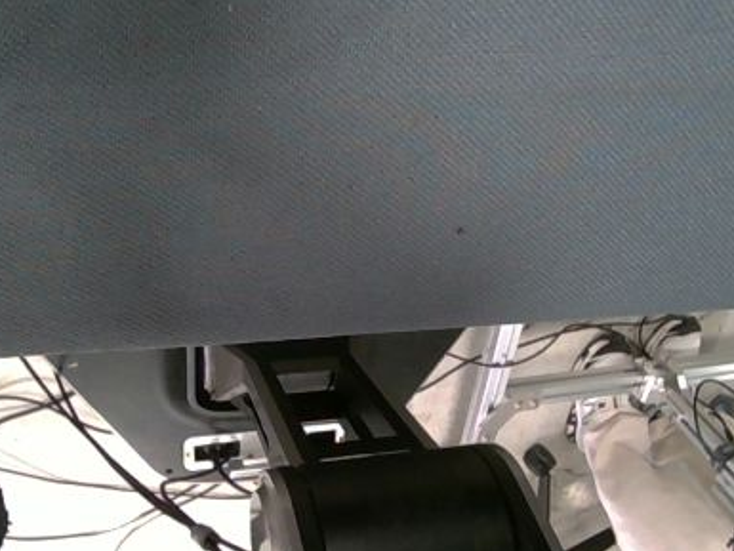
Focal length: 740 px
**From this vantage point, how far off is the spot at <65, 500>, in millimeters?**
Its depth is about 1315mm.

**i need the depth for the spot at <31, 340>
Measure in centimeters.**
14.7cm or so.

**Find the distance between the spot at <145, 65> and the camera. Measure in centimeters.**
12.8cm, roughly.

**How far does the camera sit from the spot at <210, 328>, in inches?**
It's about 6.2in away.

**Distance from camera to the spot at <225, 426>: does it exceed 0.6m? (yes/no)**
yes

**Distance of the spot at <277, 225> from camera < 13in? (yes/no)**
yes

